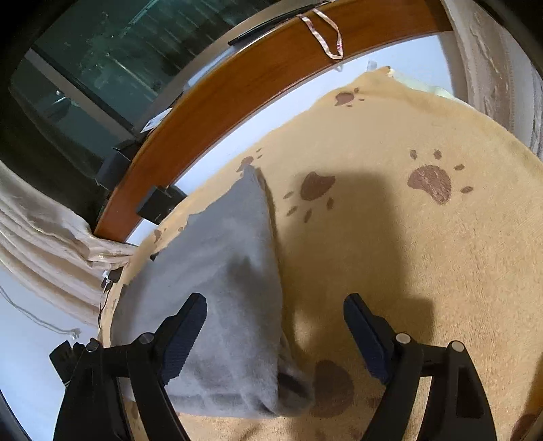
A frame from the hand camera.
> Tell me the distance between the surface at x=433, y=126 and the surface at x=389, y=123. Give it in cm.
Looks like 5.4 cm.
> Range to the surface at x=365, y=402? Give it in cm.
Approximately 8.9 cm.
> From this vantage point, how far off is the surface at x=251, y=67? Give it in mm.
Somewhere near 260 mm.
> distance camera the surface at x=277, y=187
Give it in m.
Looks like 0.252 m.
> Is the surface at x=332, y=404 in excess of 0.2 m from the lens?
No.
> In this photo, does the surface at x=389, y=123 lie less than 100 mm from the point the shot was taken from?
No.
